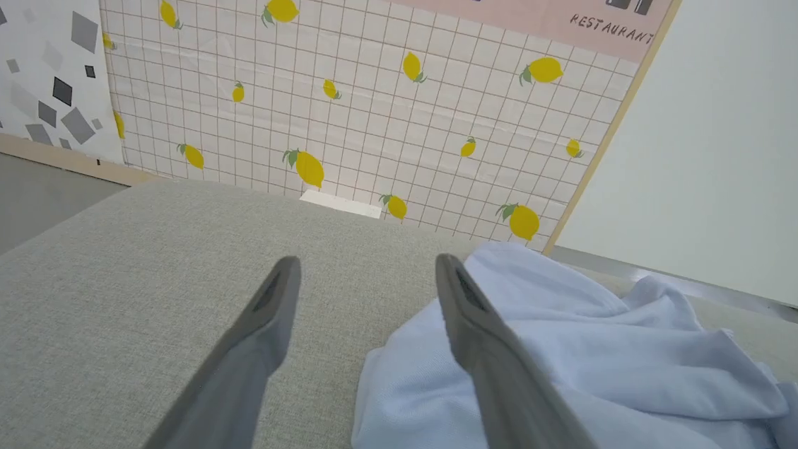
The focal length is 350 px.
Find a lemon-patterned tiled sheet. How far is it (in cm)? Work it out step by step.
Position in the image: (413, 108)
Opposite edges: (108, 52), (591, 157)
Apparent size = sqrt((591 - 108)**2 + (157 - 52)**2) = 494 px
Real size ~ 125.1 cm
Depth = focal length * real size / apparent size = 350 * 125.1 / 494 = 88.6 cm
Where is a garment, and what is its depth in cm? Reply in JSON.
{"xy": [681, 405], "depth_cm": 24.1}
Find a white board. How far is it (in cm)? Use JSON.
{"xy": [693, 206], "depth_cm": 97.4}
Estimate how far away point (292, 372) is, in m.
0.231
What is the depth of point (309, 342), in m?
0.252
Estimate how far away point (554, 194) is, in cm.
86.6
